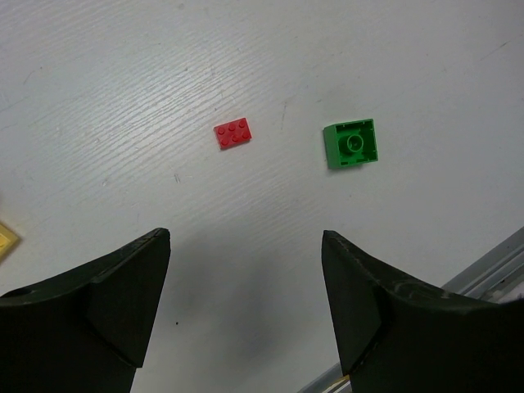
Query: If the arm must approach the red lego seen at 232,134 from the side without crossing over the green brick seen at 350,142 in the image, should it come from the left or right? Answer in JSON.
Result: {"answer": "left"}
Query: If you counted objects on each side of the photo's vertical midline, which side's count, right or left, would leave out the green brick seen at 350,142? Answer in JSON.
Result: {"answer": "left"}
